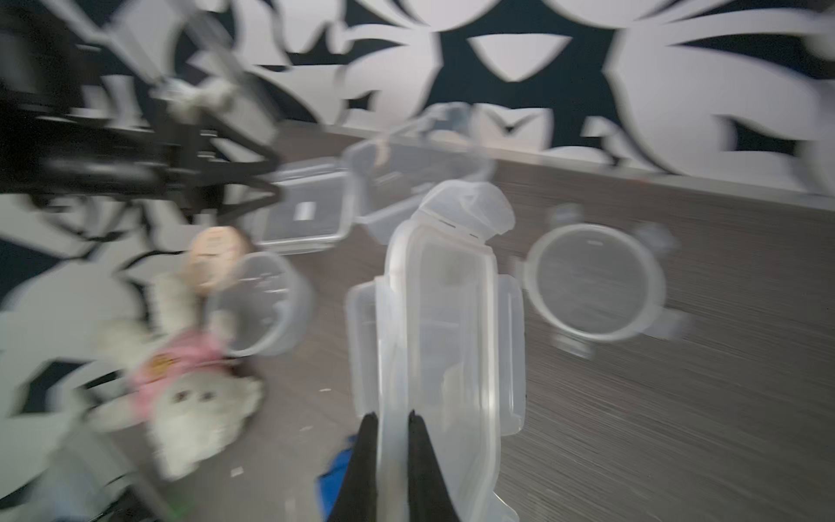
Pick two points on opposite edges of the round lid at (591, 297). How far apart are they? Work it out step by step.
Real size ~ 15.7 cm
Edges: (582, 337), (608, 227)
Size in pixels = sqrt((608 - 582)**2 + (337 - 227)**2) = 113 px
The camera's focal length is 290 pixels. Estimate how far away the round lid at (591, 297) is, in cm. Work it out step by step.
Distance = focal length * real size / size in pixels = 290 * 15.7 / 113 = 40.3 cm
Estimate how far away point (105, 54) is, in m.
0.505
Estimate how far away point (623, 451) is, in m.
0.331
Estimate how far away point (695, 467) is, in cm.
30.8
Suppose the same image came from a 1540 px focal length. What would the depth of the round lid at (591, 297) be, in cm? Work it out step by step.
Distance = focal length * real size / size in pixels = 1540 * 15.7 / 113 = 214.0 cm
